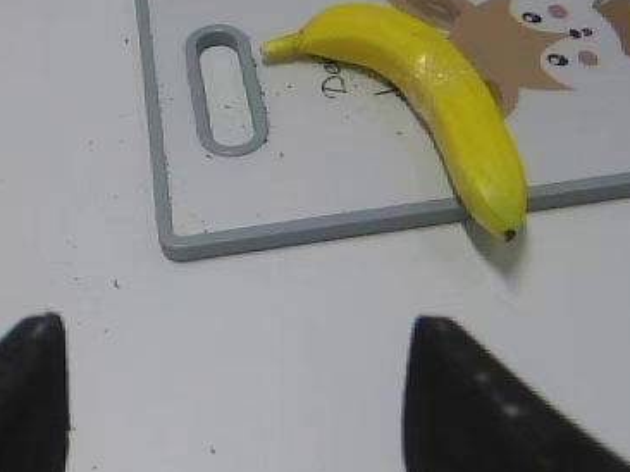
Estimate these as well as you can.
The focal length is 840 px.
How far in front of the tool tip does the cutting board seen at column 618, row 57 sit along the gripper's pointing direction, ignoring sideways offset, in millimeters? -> approx. 381 millimeters
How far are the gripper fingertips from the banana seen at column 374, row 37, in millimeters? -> approx. 384 millimeters
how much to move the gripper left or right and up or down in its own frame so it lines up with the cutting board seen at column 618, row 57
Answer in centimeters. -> right by 22.6 centimeters, then down by 4.8 centimeters
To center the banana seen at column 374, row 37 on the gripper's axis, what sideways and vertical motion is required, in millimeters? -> right by 83 millimeters, then down by 33 millimeters
